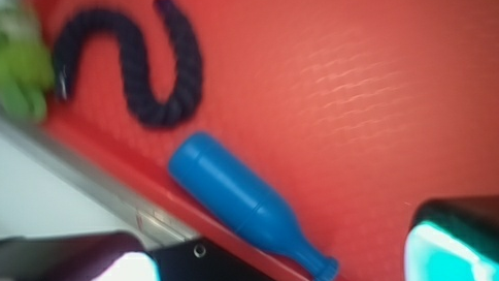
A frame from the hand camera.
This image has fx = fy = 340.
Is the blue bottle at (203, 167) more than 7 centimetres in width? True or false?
False.
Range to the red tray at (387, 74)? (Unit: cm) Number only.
20.3
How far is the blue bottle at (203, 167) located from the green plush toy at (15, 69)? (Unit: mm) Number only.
113
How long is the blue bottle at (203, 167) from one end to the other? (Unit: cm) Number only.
10.4
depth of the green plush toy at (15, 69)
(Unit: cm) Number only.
16.9
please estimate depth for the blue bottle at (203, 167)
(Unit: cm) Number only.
17.2
